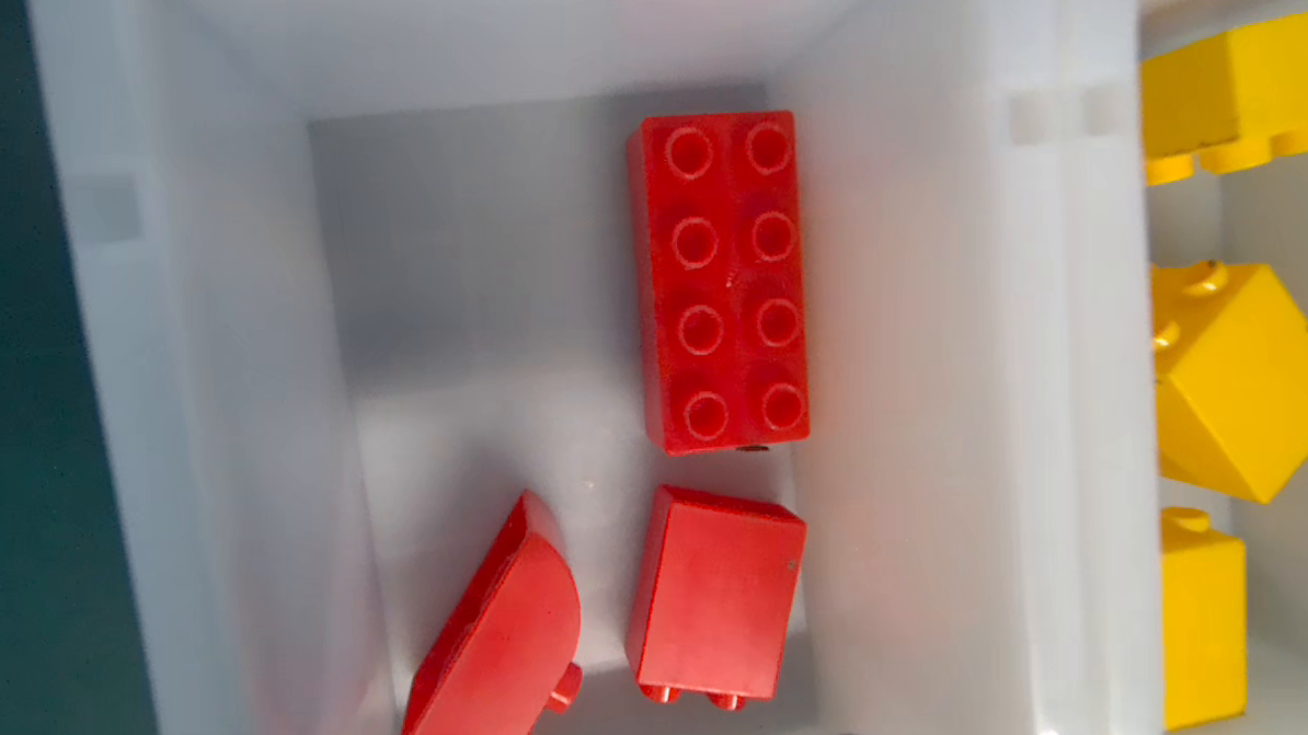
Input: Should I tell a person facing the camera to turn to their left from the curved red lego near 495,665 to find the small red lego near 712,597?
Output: Yes
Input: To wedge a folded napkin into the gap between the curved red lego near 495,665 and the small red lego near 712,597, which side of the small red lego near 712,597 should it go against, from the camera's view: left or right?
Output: Left
